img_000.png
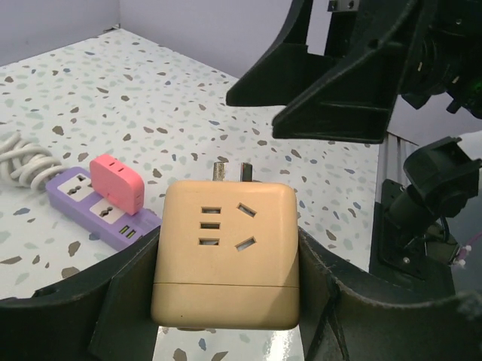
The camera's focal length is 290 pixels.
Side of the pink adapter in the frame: left.
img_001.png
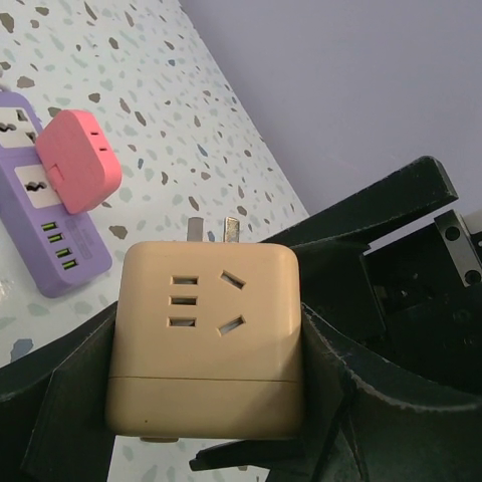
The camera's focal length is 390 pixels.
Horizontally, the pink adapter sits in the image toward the left.
